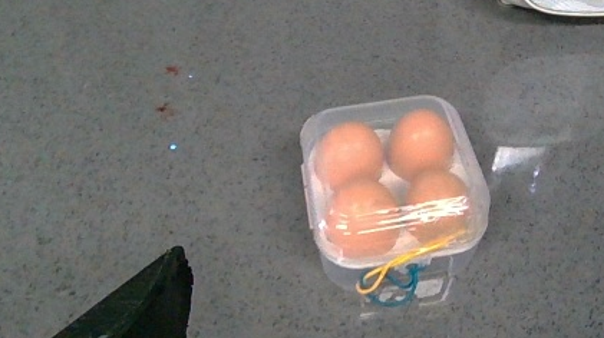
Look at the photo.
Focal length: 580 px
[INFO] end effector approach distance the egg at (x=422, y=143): 21.9 cm
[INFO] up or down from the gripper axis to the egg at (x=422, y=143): Down
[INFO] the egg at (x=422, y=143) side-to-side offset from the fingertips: Right: 2.1 cm
